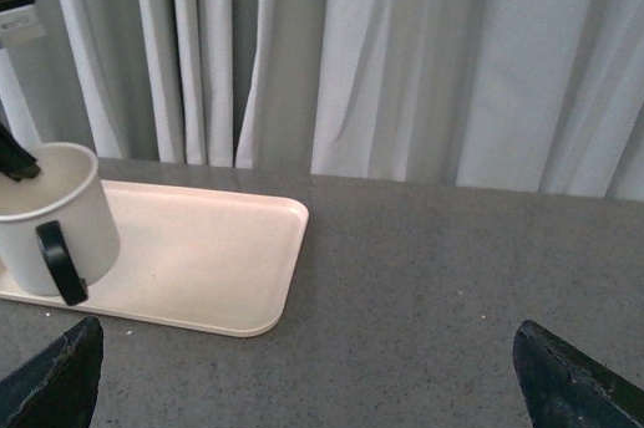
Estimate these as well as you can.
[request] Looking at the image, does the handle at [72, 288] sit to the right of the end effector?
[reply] No.
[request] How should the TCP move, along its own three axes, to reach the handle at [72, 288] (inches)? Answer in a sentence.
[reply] The TCP reaches the handle at [72, 288] after a tool-frame translation of 6.0 in to the left, 6.1 in down and 8.4 in forward.
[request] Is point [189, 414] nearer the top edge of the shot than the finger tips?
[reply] No.
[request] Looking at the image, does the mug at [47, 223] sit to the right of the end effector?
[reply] No.
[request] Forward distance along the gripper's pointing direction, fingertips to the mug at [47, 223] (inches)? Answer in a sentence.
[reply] Along the gripper's pointing direction, the mug at [47, 223] lies ahead of the fingertips by 9.2 in.
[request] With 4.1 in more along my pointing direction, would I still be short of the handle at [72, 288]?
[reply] Yes.
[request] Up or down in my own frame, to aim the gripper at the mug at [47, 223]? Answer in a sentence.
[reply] In the end effector's frame, pointing straight at the mug at [47, 223] requires the gripper to move down.
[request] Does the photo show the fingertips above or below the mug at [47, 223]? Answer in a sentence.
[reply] The fingertips appear below the mug at [47, 223] in the photo.
